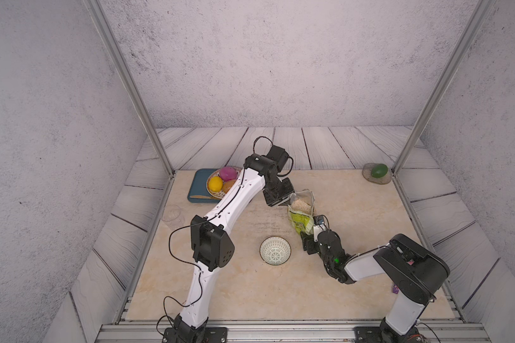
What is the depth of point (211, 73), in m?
0.905
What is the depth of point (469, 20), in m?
0.771
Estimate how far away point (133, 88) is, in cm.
91.3
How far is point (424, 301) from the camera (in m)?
0.470
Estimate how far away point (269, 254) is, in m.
0.925
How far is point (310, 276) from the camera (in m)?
0.887
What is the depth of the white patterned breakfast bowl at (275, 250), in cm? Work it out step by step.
Edges: (264, 239), (286, 261)
Physical size ≈ 12.0 cm
Size in the image = sqrt((286 - 264)^2 + (261 - 239)^2) = 31 px
Focal length ≈ 240 px
Distance from the camera = focal length * physical size / size in the image = 240 * 12.0 / 31 = 92.9 cm
